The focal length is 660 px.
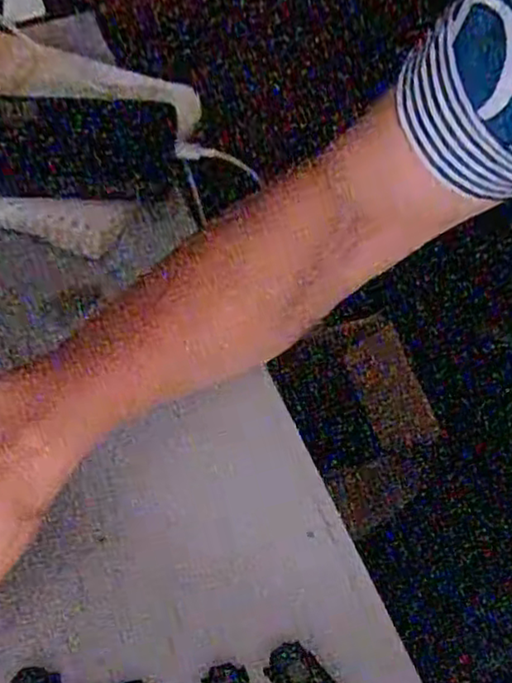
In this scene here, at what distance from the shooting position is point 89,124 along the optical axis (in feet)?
1.573

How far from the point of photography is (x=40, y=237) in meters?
0.440

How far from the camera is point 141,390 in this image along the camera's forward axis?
417 mm

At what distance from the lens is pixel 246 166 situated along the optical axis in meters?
0.468

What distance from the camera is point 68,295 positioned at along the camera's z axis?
427 millimetres

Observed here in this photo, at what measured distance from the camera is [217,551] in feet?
1.059

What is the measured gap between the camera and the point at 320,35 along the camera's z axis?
406mm

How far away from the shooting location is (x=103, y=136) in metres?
0.480

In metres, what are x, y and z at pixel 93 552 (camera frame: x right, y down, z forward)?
(-0.080, 0.106, 0.311)

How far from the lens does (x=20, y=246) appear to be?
0.441m

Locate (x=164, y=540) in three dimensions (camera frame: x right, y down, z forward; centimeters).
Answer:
(-4.6, 10.3, 32.1)
